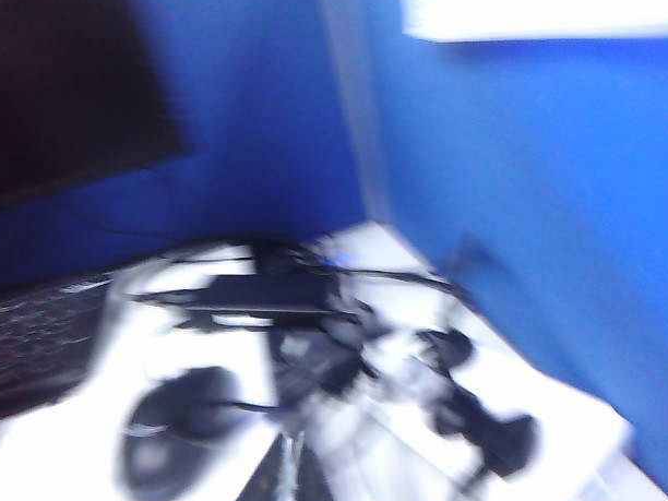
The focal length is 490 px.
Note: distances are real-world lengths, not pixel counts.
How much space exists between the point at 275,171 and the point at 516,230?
0.365 m

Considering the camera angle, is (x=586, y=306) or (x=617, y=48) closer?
(x=617, y=48)

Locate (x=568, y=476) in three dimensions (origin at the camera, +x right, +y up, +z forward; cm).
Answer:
(12.3, -11.9, 26.3)

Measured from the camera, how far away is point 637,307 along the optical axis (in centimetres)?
24.8

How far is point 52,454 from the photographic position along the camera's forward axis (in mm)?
341

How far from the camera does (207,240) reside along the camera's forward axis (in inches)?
25.26

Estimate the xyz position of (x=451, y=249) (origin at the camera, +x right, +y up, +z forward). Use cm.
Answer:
(11.3, 0.1, 47.5)

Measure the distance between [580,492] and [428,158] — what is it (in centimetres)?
29.2

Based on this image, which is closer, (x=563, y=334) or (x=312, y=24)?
(x=563, y=334)

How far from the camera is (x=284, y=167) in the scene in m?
0.632

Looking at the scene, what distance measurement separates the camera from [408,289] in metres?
0.532

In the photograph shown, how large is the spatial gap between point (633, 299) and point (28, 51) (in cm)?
47.7

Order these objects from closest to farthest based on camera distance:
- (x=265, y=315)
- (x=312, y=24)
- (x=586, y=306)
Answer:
(x=586, y=306)
(x=265, y=315)
(x=312, y=24)

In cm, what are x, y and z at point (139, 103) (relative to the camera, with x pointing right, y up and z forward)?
(-17.6, 13.3, 45.2)

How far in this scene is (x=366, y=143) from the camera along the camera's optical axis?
641 millimetres

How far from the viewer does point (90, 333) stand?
1.448 ft

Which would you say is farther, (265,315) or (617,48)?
(265,315)

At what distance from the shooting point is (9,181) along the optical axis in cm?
45.1

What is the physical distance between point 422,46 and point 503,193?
0.460 feet

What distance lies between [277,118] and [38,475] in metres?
0.433

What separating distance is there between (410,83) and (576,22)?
0.746 feet

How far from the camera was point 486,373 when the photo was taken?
34.4cm

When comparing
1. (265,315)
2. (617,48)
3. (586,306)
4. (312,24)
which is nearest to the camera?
(617,48)
